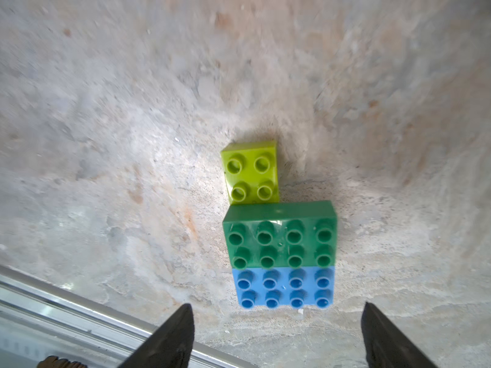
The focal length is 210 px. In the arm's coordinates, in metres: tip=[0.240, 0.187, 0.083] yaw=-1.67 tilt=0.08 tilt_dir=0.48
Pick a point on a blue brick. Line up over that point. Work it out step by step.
Blue brick: pixel (278, 286)
Where the gripper would land: (278, 261)
Offset right in the image ≈ 0.001 m
Offset up in the image ≈ -0.020 m
Image right, in the arm's axes = (cos(yaw), sin(yaw)) = (cos(-1.67), sin(-1.67)) = (-0.099, -0.995)
Image up, in the arm's axes = (-sin(yaw), cos(yaw)) = (0.995, -0.099)
Move = offset right * image right + offset up * image up = 0.001 * (-0.099, -0.995) + (-0.020) * (0.995, -0.099) = (-0.020, 0.001) m
Target = tip + move = (0.240, 0.187) + (-0.020, 0.001) = (0.220, 0.188) m
Distance to move = sqrt((-0.020)^2 + 0.001^2) = 0.02002 m
Lined up already (within 0.02 m)? 0.02002 >= 0.02, so no
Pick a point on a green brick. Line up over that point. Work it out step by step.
Green brick: pixel (274, 234)
Where the gripper would land: (278, 261)
Offset right in the image ≈ -0.002 m
Offset up in the image ≈ 0.019 m
Image right, in the arm's axes = (cos(yaw), sin(yaw)) = (cos(-1.67), sin(-1.67)) = (-0.099, -0.995)
Image up, in the arm's axes = (-sin(yaw), cos(yaw)) = (0.995, -0.099)
Move = offset right * image right + offset up * image up = -0.002 * (-0.099, -0.995) + 0.019 * (0.995, -0.099) = (0.019, 0.000) m
Target = tip + move = (0.240, 0.187) + (0.019, 0.000) = (0.259, 0.187) m
Distance to move = sqrt(0.019^2 + 0.000^2) = 0.019 m
Lined up already (within 0.02 m)? 0.019 < 0.02, so yes
